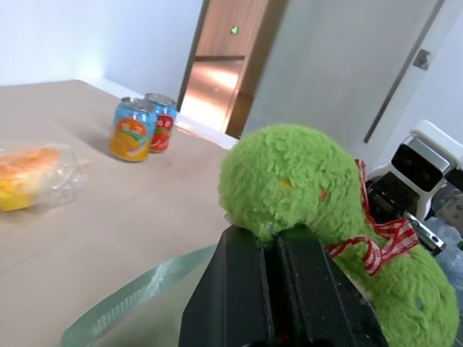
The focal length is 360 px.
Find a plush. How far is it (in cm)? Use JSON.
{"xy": [303, 184], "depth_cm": 8.8}
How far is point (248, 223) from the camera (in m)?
0.086
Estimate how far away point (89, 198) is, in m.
0.446
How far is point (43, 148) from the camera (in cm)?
40.2
